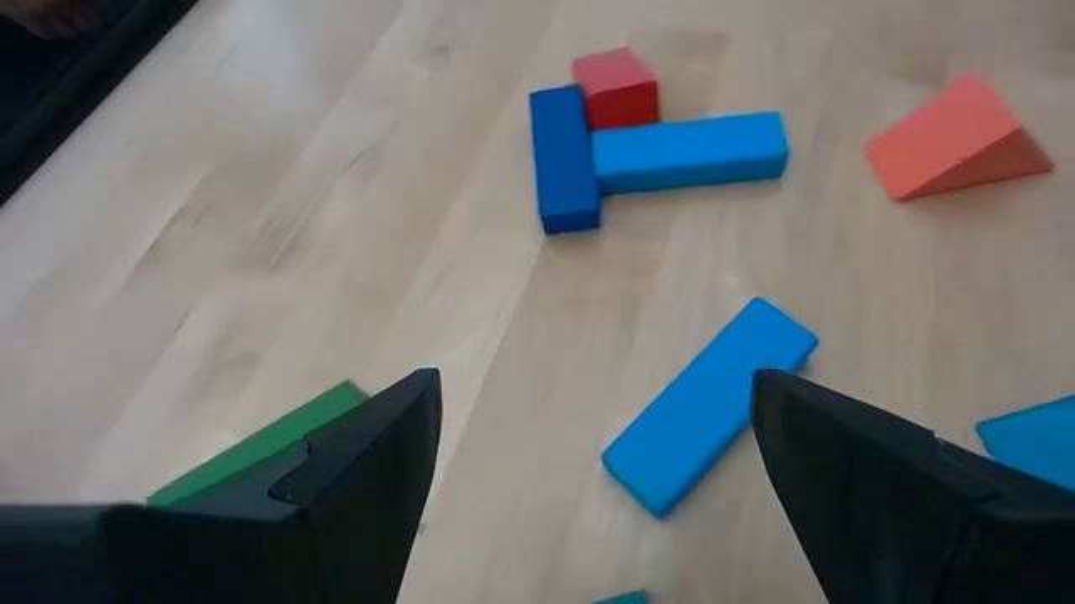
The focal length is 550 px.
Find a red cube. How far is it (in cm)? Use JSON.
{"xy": [615, 84], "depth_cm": 22.8}
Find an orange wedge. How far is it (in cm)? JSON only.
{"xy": [954, 138], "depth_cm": 19.4}
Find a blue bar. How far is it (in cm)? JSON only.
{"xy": [706, 403], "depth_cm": 16.8}
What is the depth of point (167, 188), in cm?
28.0
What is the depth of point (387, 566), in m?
0.08
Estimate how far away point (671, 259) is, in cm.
21.1
